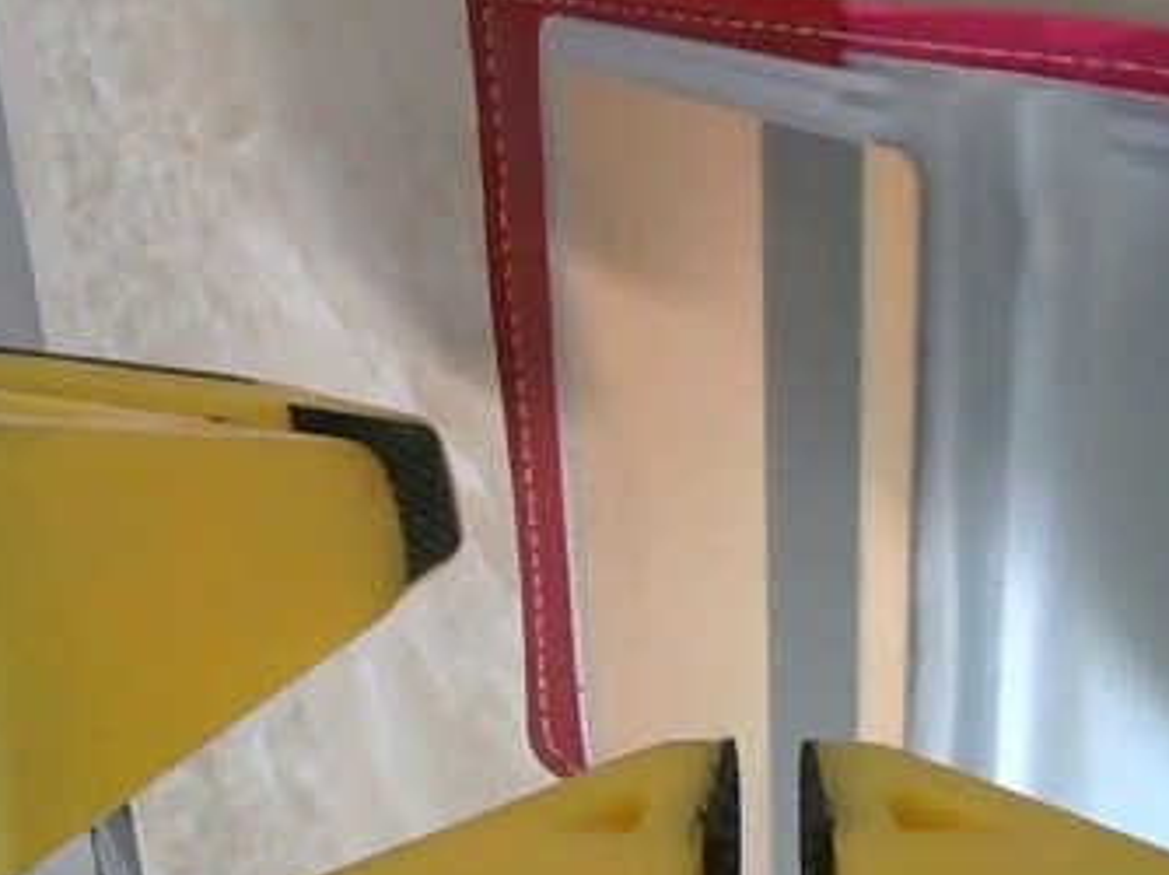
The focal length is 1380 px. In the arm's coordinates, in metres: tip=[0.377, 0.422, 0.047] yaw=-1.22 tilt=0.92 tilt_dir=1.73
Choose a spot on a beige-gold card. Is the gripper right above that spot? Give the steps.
Beige-gold card: at (663, 453)
Going straight down, the gripper lands at: (1082, 649)
Offset right in the image ≈ -0.059 m
Offset up in the image ≈ -0.003 m
Image right, in the arm's axes = (cos(yaw), sin(yaw)) = (cos(-1.22), sin(-1.22)) = (0.344, -0.939)
Image up, in the arm's axes = (-sin(yaw), cos(yaw)) = (0.939, 0.344)
Move = offset right * image right + offset up * image up = -0.059 * (0.344, -0.939) + (-0.003) * (0.939, 0.344) = (-0.023, 0.054) m
Goal = tip + move = (0.377, 0.422) + (-0.023, 0.054) = (0.354, 0.476) m
Length of the move = sqrt((-0.023)^2 + 0.054^2) = 0.059 m
Lined up (within 0.02 m)? 0.059 >= 0.02, so no
